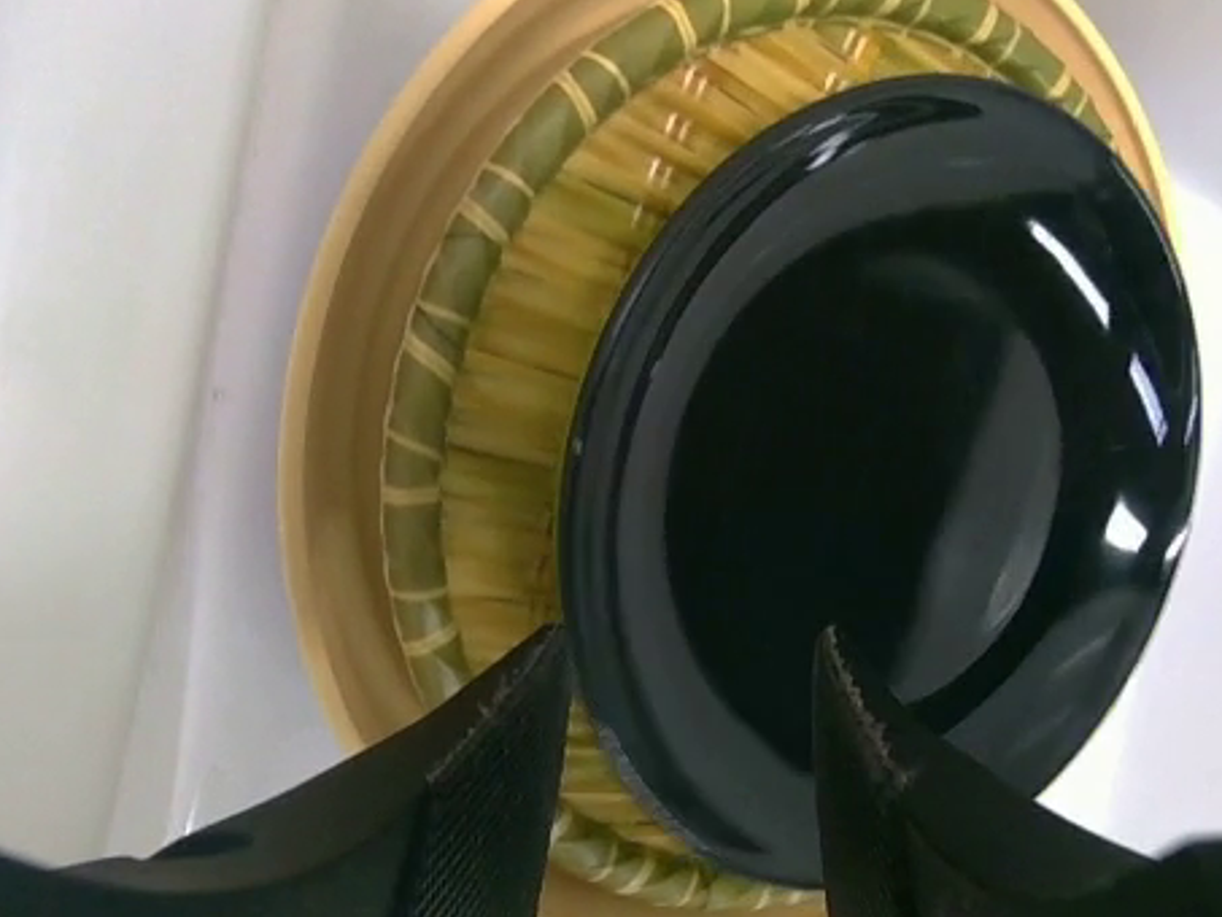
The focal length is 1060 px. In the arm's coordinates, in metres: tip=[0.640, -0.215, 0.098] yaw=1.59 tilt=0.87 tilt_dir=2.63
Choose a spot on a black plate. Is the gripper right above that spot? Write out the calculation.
Black plate: at (886, 405)
Where the gripper would land: (631, 613)
Gap right in the picture ≈ 0.051 m
Gap up in the picture ≈ 0.031 m
Picture right, in the arm's axes = (cos(yaw), sin(yaw)) = (cos(1.59), sin(1.59)) = (-0.019, 1.000)
Picture up, in the arm's axes = (-sin(yaw), cos(yaw)) = (-1.000, -0.019)
Move = gap right × picture right + gap up × picture up = 0.051 × (-0.019, 1.000) + 0.031 × (-1.000, -0.019) = (-0.032, 0.050) m
Target = tip + move = (0.640, -0.215) + (-0.032, 0.050) = (0.608, -0.165) m
Length of the move = √((-0.032)² + 0.050²) = 0.059 m
Lined up (within 0.02 m)? 0.059 ≥ 0.02, so no
